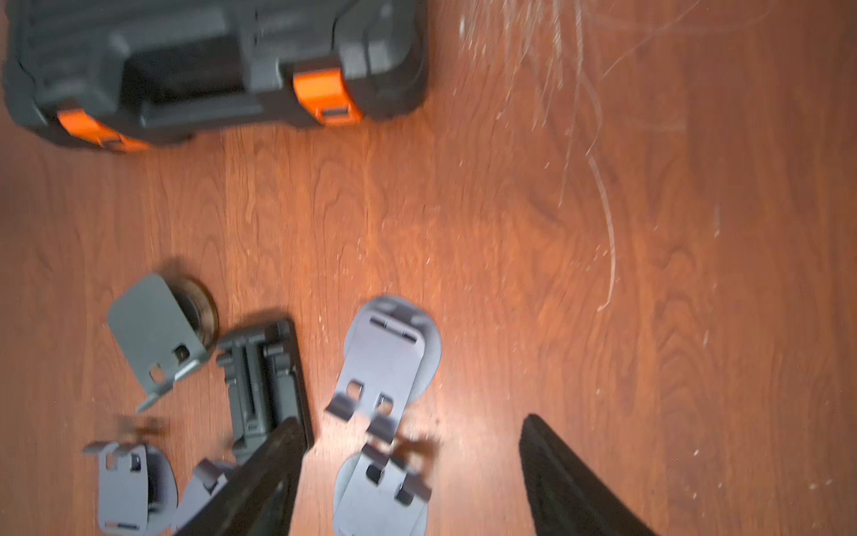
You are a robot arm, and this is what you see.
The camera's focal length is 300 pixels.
Prompt: For the next grasp on the black stand @ <263, 385>, shift left or shift right?
a) right
b) left
Response: b)

Prompt: Would the hand remain short of the black stand @ <263, 385> following a 2 in forward move along its axis?
a) No
b) Yes
Response: b)

